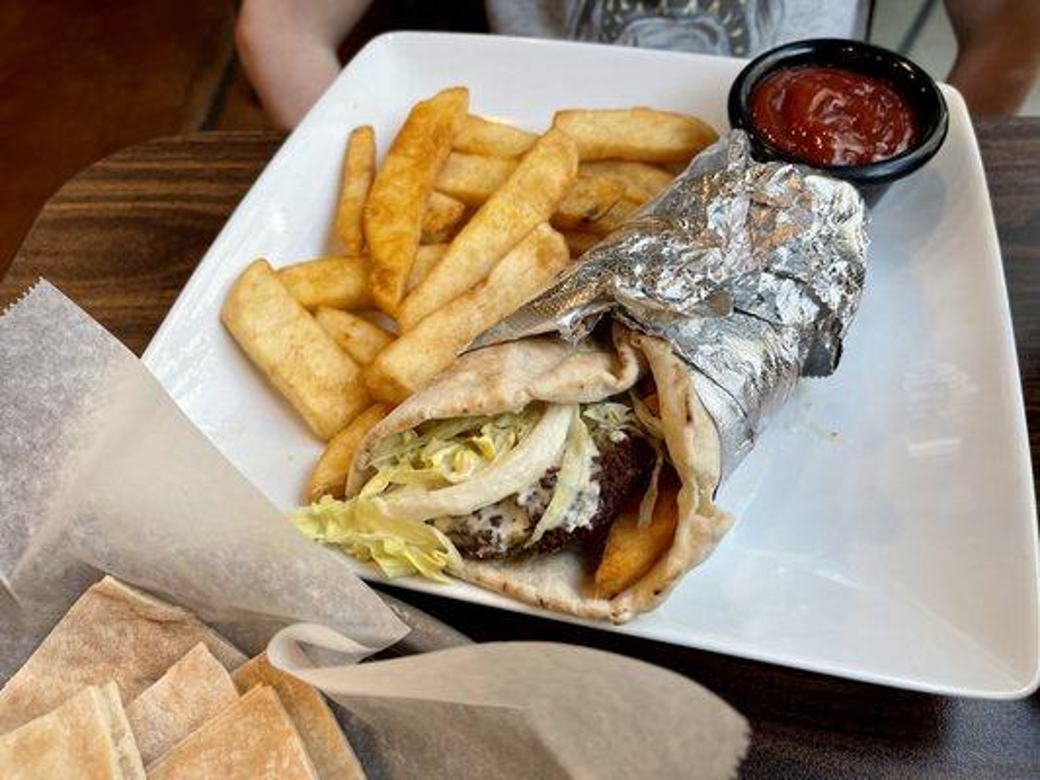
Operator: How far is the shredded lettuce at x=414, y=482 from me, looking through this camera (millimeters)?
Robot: 492 millimeters
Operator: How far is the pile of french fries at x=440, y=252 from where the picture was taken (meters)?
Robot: 0.575 meters
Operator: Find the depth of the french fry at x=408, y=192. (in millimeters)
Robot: 572 millimeters
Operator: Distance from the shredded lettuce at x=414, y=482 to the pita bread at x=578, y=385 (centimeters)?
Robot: 6.1 centimeters
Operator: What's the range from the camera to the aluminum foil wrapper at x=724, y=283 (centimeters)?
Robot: 49.5 centimeters
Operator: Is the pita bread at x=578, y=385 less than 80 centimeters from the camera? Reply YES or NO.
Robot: YES
